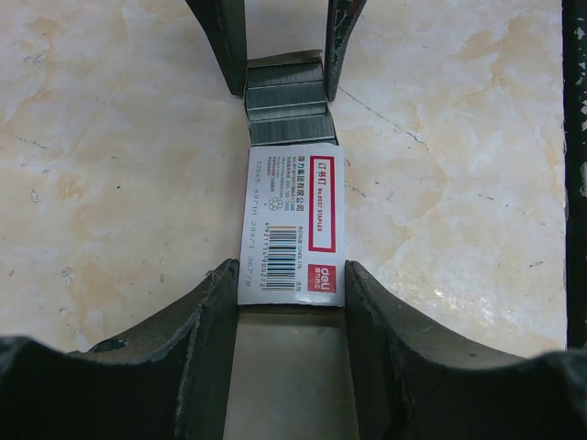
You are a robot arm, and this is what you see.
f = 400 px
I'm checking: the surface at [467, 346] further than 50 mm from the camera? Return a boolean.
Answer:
true
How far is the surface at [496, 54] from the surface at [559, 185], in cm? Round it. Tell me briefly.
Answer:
The real-world distance between the surface at [496, 54] and the surface at [559, 185] is approximately 8 cm.
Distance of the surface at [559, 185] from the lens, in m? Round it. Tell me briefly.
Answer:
Along the camera's viewing axis, the surface at [559, 185] is 0.17 m out.
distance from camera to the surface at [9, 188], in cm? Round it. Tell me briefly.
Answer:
The surface at [9, 188] lies at roughly 17 cm from the camera.
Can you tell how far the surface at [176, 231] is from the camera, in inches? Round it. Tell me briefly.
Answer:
The distance between the lens and the surface at [176, 231] is 6 in.
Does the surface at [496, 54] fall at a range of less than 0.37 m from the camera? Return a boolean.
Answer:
true
